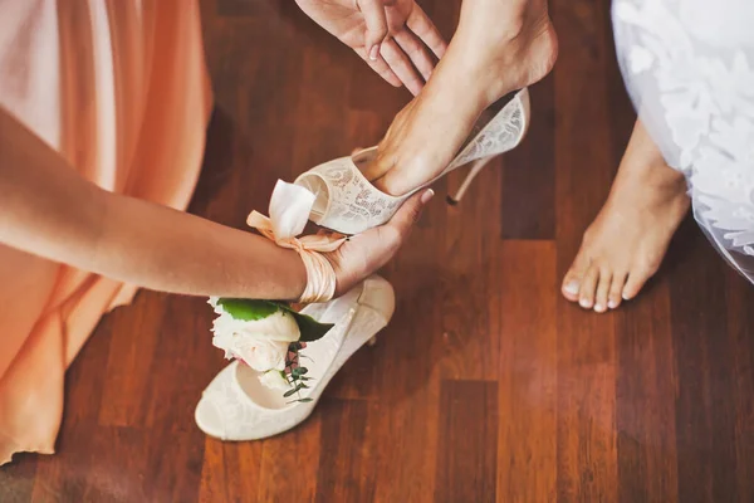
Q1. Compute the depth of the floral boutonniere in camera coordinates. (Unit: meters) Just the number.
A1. 0.911

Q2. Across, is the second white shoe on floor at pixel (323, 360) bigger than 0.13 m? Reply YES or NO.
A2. NO

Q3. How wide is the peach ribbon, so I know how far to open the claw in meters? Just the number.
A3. 0.041

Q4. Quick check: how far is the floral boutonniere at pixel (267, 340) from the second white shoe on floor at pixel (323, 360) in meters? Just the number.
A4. 0.234

